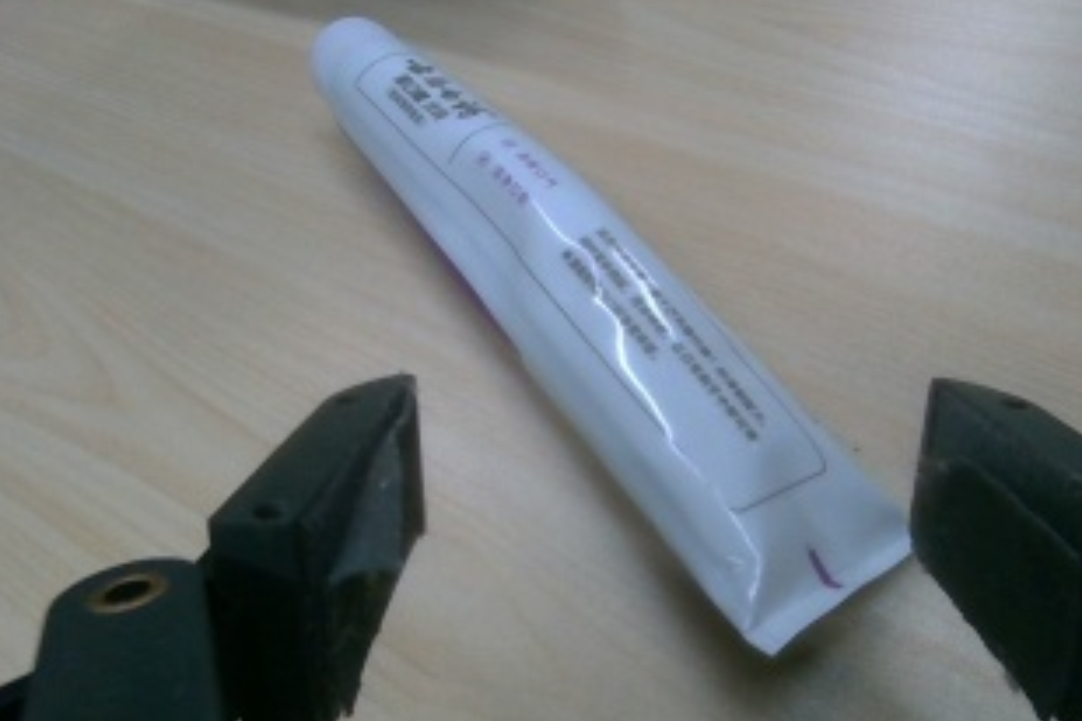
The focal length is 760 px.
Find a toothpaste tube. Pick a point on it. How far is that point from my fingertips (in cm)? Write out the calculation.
Where the fingertips would meet: pixel (657, 415), depth ≈ 11.2 cm
Toothpaste tube: pixel (740, 477), depth ≈ 11.9 cm
Forward = object depth - fingertip depth = 11.9 - 11.2 = 0.7 cm
Right of the fingertips ≈ 1.4 cm
Down from the fingertips ≈ 1.0 cm
Straight-line distance = √(forward² + right² + down²) = √(0.7² + 1.4² + 1.0²) = 1.9 cm
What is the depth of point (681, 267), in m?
0.178
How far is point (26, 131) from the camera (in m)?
0.253
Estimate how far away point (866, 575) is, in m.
0.120
